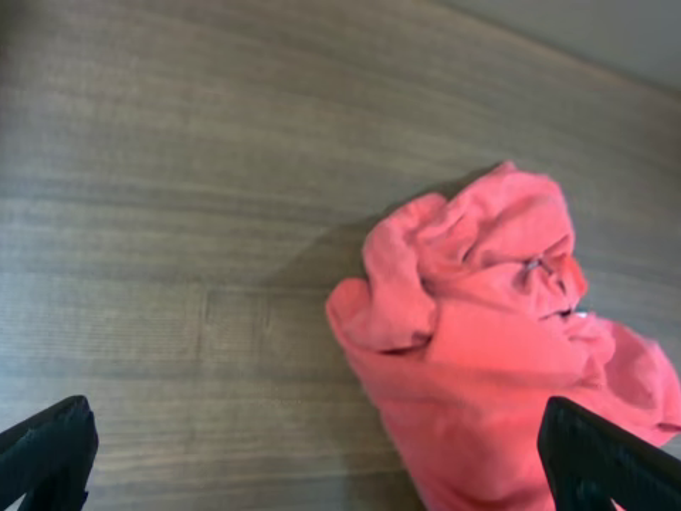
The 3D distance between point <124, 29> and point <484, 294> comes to 11 in.
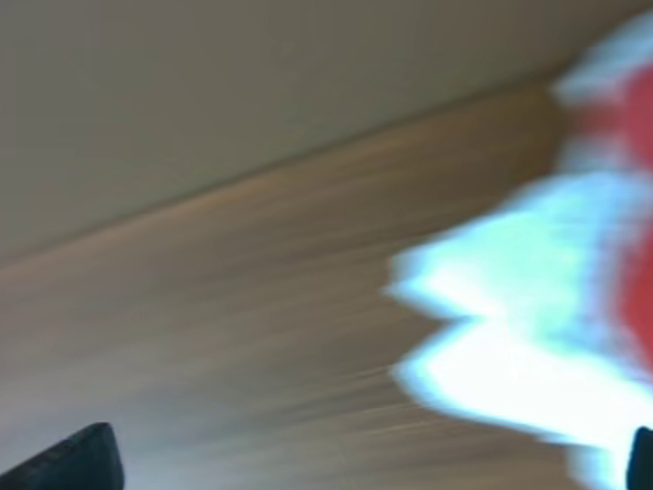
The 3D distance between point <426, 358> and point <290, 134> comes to 9 in.
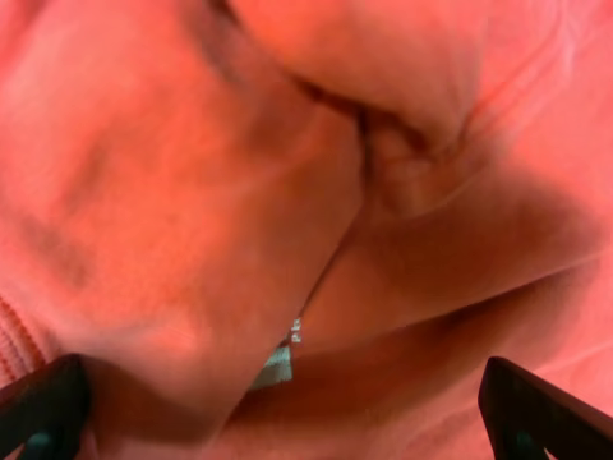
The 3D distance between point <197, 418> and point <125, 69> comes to 3 in.
